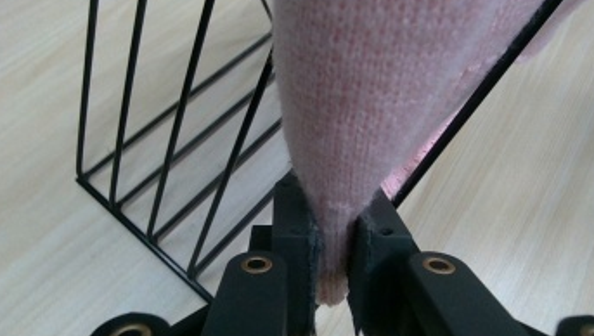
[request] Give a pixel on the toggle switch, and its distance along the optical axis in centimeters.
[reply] no toggle switch visible
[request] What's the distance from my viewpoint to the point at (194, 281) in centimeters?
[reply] 20.6 cm
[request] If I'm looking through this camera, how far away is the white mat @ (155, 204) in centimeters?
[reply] no white mat in view
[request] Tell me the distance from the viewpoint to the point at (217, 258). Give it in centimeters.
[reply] 21.7 cm
